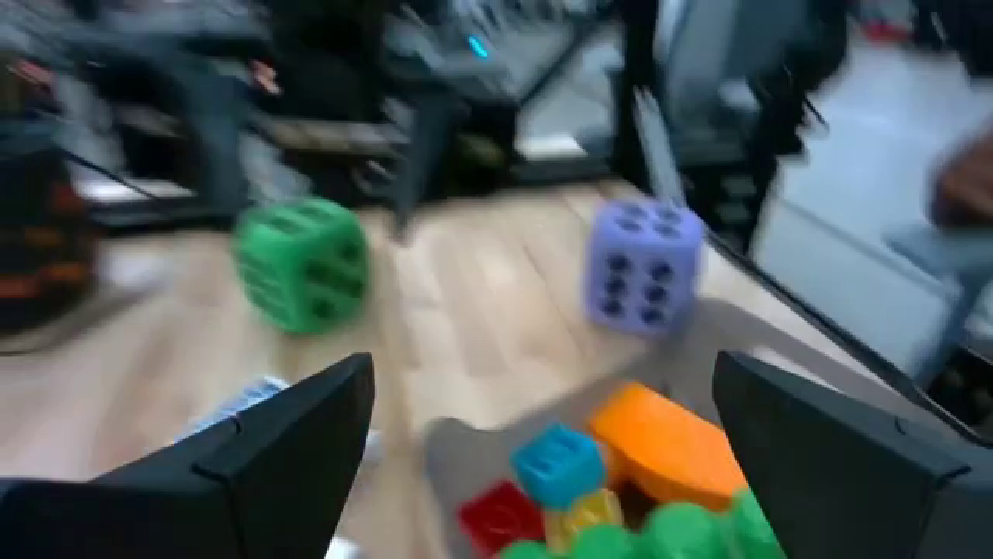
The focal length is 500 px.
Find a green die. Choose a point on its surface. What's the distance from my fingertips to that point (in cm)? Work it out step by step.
Where the fingertips would meet: at (547, 371), depth ≈ 11.0 cm
Green die: at (301, 250), depth ≈ 35.6 cm
Ahead = object depth − fingertip depth = 35.6 − 11.0 = 24.6 cm
Right of the fingertips ≈ -15.2 cm
Down from the fingertips ≈ -4.3 cm
Total distance = √(ahead² + right² + down²) = √(24.6² + (-15.2)² + (-4.3)²) = 29.2 cm
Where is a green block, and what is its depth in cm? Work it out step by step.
Pixel: (680, 533)
Edges: (643, 531), (722, 531)
Apparent span = 722 − 643 = 79 px
True span ≈ 2.9 cm
Distance from the camera = focal length × true span / apparent span = 500 × 2.9 / 79 = 18.4 cm
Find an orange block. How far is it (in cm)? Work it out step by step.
Pixel: (671, 447)
Edges: (645, 491), (691, 414)
Apparent span = √((691 − 645)² + (491 − 414)²) = 90 px
True span ≈ 4.4 cm
Distance from the camera = focal length × true span / apparent span = 500 × 4.4 / 90 = 24.4 cm
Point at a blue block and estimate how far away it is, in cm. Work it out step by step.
Pixel: (560, 468)
Edges: (524, 490), (594, 444)
Apparent span = √((594 − 524)² + (490 − 444)²) = 84 px
True span ≈ 3.9 cm
Distance from the camera = focal length × true span / apparent span = 500 × 3.9 / 84 = 23.2 cm
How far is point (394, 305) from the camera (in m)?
0.429
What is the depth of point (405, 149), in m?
0.208
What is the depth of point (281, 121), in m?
0.236
